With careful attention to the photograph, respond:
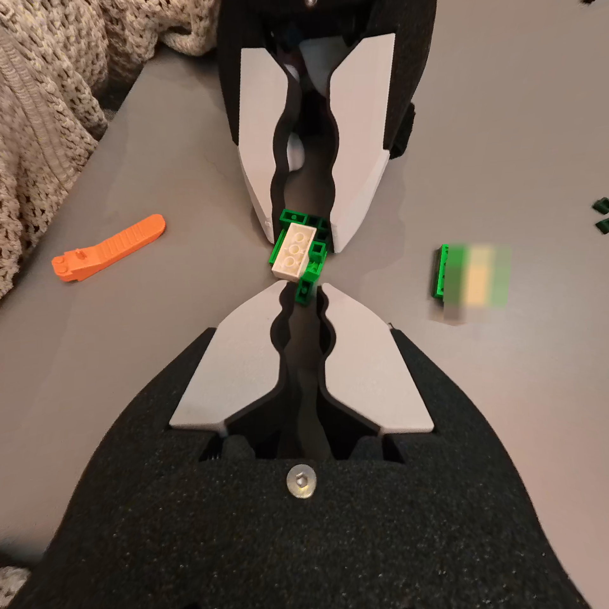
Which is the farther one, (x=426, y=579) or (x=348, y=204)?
(x=348, y=204)

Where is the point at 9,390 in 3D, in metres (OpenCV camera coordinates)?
(-0.174, 0.051, 0.151)

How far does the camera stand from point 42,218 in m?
0.191

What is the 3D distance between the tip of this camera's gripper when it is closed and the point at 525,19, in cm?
29.1

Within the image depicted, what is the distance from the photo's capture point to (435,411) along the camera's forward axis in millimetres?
67

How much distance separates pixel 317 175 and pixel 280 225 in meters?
0.053

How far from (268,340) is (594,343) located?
0.169 metres

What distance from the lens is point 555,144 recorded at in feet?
0.558

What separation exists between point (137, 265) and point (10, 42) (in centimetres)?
14.5

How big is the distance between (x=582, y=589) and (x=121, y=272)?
0.920 feet

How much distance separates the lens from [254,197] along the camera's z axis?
0.148m

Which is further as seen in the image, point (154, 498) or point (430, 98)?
point (430, 98)

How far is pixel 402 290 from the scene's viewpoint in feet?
0.492

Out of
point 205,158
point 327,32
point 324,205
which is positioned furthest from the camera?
point 205,158

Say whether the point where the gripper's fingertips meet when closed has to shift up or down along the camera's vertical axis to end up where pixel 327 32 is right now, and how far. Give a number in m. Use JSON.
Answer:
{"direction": "up", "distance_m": 0.116}

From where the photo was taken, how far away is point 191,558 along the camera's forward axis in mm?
40

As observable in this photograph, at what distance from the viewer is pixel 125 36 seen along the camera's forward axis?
8.46 inches

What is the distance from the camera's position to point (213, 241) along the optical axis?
0.171 m

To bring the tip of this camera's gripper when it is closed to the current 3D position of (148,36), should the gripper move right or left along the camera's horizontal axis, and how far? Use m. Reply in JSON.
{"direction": "left", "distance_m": 0.130}

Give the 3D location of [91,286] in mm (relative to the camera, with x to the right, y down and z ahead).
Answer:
(-140, -12, 168)

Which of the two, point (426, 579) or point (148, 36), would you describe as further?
point (148, 36)

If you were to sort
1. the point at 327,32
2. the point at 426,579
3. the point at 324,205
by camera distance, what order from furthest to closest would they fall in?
1. the point at 324,205
2. the point at 327,32
3. the point at 426,579

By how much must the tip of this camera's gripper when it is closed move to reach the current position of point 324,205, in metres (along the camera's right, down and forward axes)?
(0.013, -0.057, 0.028)

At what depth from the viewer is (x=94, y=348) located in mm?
155

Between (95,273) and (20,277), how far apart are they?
0.177 feet

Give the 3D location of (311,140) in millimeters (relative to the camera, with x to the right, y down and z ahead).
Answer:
(5, -121, 189)
